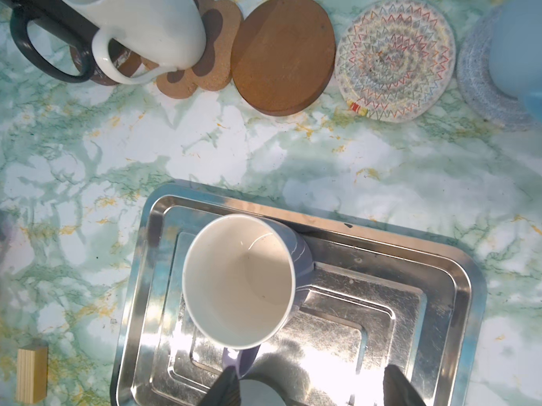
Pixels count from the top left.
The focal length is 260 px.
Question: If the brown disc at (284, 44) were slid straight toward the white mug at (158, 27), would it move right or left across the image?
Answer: left

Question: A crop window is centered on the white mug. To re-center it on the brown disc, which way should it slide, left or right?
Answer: right

